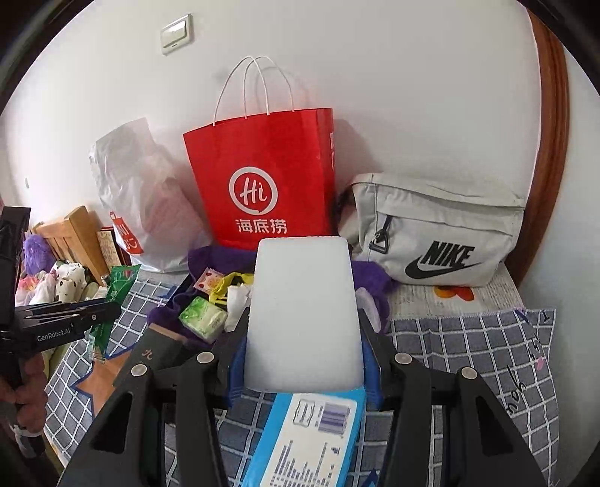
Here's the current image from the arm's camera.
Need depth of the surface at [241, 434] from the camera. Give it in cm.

It's about 20.5 centimeters away.

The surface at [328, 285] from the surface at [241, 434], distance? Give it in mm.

Roughly 237 millimeters.

